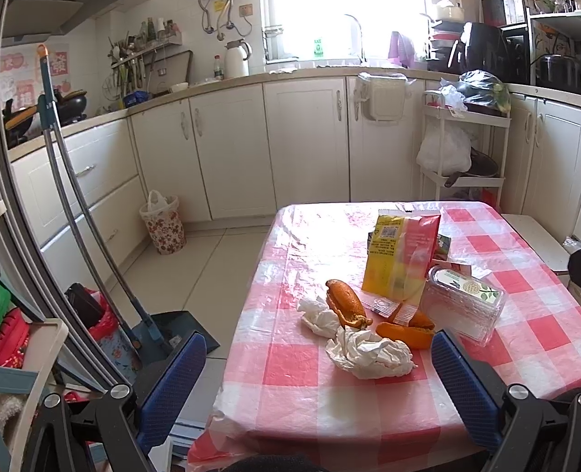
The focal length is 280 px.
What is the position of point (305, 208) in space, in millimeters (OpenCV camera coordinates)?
(34, -62, 625)

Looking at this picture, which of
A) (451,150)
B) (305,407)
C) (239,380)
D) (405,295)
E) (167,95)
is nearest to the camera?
(305,407)

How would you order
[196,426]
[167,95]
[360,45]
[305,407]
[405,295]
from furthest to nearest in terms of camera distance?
[360,45]
[167,95]
[196,426]
[405,295]
[305,407]

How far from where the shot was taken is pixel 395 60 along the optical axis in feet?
4.285

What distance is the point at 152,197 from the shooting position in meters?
1.309

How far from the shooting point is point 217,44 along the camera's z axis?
147.8 cm

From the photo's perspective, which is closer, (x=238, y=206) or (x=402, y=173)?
(x=402, y=173)

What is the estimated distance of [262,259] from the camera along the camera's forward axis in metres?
0.464

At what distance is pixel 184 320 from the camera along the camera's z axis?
3.093 ft

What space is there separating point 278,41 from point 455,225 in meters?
1.708

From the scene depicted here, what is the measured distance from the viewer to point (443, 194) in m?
1.274

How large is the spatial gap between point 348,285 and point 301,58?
1730mm

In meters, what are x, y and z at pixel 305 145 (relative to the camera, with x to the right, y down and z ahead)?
(0.064, -0.424, 1.271)

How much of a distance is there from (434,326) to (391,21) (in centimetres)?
193.4

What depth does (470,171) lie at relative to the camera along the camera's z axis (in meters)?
1.001

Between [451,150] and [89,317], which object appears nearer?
[89,317]

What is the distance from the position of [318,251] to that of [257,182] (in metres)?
0.991

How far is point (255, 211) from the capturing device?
4.825 ft

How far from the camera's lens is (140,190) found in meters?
1.387

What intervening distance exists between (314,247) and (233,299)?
2.160 ft

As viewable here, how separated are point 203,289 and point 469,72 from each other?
1.498 meters

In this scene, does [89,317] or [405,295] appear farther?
[89,317]

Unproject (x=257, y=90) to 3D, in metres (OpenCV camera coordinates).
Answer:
(-0.164, -0.664, 1.161)
